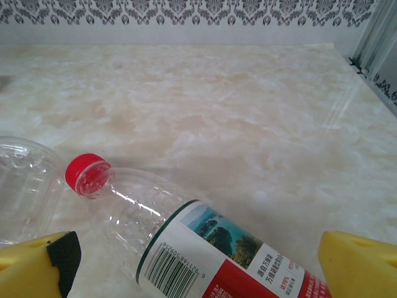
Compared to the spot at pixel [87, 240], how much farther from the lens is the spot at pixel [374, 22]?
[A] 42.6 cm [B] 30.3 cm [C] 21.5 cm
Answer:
C
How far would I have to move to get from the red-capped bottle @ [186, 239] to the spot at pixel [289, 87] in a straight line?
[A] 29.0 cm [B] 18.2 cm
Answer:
A
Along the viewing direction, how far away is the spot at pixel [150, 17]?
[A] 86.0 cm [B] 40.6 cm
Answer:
B
